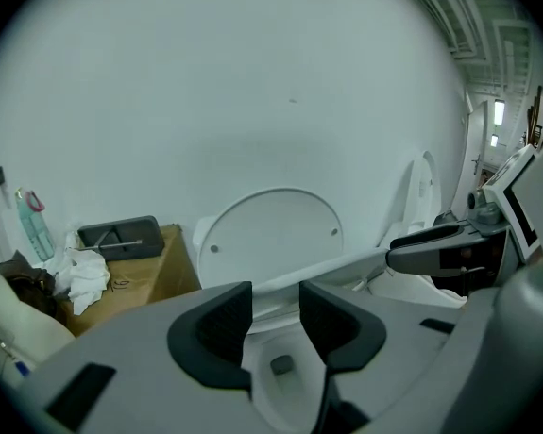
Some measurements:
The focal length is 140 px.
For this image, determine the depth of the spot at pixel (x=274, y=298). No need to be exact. 120 mm
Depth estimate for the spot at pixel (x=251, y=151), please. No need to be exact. 418 mm
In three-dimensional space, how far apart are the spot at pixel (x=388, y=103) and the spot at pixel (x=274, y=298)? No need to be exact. 880 mm
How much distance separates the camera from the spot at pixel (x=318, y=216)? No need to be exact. 310 mm
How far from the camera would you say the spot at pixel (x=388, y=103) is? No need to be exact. 440 mm
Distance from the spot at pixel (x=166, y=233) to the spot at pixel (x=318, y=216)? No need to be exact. 462 mm
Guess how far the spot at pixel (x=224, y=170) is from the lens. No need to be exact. 423 mm
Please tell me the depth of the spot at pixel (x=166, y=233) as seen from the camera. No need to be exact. 409 mm
